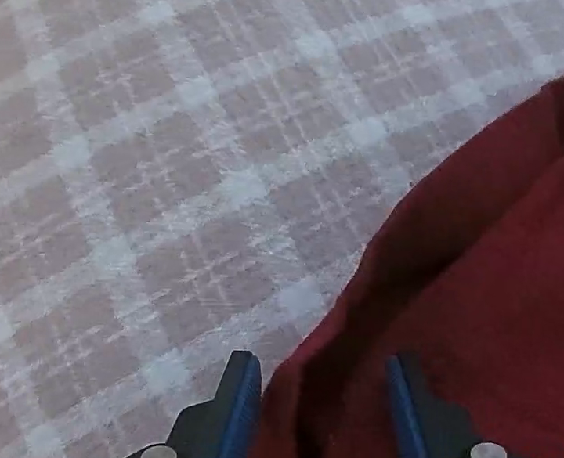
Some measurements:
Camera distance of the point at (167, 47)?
Its depth is about 192 millimetres.
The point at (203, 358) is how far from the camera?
Roughly 167 millimetres from the viewpoint.
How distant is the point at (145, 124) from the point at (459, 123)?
Around 133 millimetres.
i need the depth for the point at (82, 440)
155 millimetres or so.
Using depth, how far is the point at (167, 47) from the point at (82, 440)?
I'd say 160 millimetres.
